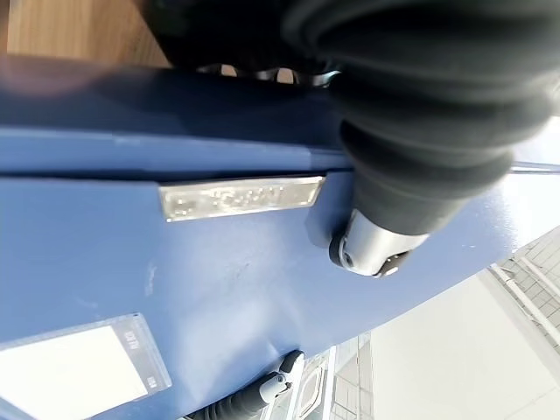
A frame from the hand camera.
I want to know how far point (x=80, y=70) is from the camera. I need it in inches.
3 inches
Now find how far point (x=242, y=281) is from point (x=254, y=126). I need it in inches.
2 inches
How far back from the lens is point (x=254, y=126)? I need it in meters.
0.07 meters
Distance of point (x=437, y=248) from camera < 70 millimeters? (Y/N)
N
